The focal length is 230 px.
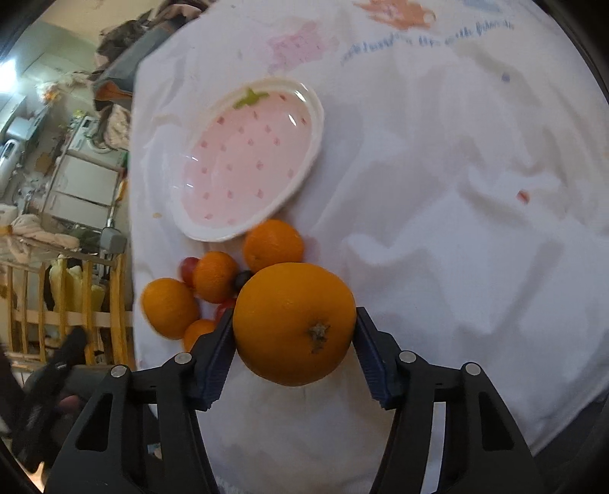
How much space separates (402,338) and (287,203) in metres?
0.135

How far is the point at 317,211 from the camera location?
0.175 metres

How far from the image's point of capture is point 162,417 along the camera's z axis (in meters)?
0.046

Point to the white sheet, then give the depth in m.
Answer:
(457, 228), 0.121 m

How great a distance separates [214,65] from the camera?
0.322m

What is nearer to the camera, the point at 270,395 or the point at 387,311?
the point at 387,311

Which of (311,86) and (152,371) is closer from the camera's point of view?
(152,371)

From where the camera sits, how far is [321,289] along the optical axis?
99 mm

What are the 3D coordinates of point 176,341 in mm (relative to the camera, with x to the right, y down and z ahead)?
(-128, 95, 216)

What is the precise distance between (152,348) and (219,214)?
179mm

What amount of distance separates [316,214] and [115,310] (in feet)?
4.862

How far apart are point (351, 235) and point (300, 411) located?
129 millimetres

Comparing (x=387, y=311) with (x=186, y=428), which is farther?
(x=387, y=311)

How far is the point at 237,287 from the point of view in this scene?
185mm

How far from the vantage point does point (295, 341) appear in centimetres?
8.9

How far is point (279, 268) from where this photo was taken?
10.8 cm

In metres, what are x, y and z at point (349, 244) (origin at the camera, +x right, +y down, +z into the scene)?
(0.037, -0.006, 0.158)

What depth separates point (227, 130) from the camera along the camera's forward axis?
25.7 centimetres
